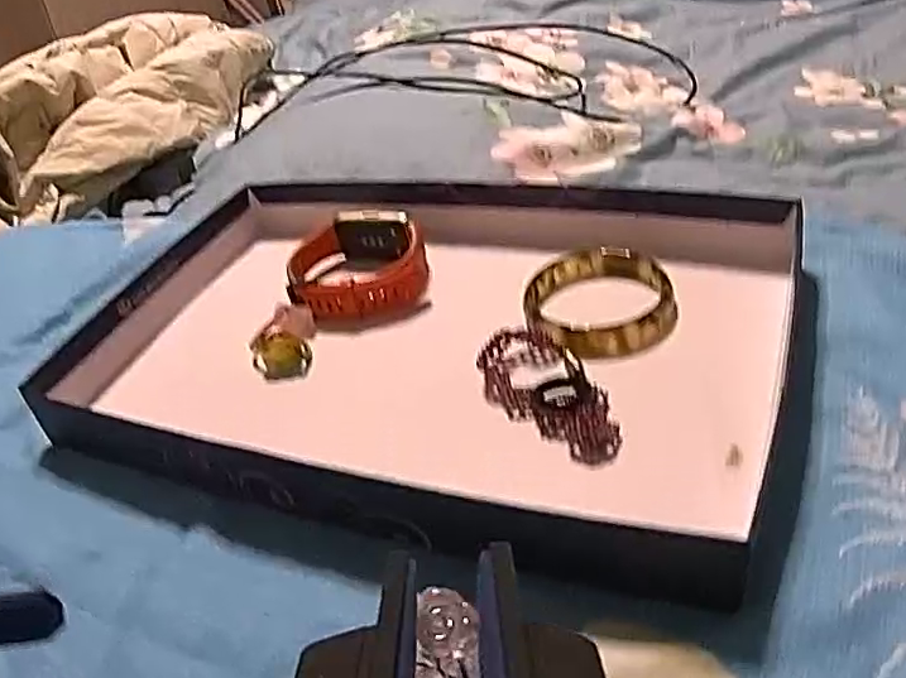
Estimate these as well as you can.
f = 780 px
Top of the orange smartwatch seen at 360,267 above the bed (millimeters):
21
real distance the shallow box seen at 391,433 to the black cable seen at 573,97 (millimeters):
565
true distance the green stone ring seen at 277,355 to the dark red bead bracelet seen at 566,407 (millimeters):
128
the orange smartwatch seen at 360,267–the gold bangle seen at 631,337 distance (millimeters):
152
